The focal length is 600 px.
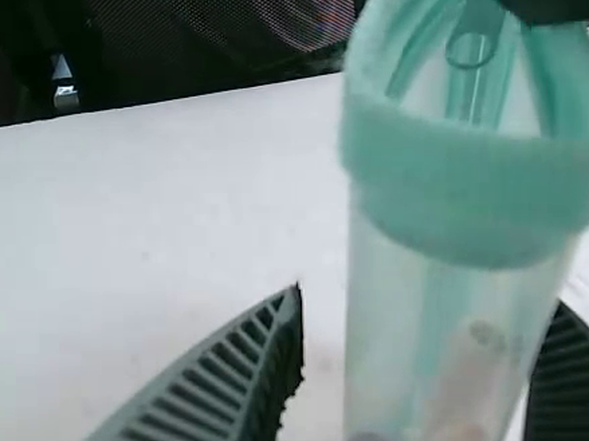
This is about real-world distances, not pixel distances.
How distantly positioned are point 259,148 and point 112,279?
0.14 metres

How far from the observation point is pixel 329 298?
0.32 metres

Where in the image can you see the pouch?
(472, 197)

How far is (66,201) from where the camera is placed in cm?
40.6

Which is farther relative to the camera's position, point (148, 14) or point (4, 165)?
point (148, 14)

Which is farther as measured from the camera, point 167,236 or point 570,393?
point 167,236

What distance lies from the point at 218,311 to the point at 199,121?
0.628 feet

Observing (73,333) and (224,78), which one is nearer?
(73,333)

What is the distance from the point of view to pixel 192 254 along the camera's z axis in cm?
35.8

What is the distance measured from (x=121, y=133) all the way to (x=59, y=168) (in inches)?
2.05

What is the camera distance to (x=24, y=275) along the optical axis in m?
0.36

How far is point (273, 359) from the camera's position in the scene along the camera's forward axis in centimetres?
11.5

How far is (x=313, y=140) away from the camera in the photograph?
435 millimetres

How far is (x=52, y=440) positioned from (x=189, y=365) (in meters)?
0.20

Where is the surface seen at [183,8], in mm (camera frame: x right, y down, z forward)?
(-112, -213, 608)

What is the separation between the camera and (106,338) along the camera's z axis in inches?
12.52

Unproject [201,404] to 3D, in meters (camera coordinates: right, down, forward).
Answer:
(-0.015, 0.029, 0.100)

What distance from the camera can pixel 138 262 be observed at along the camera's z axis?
35.8 centimetres
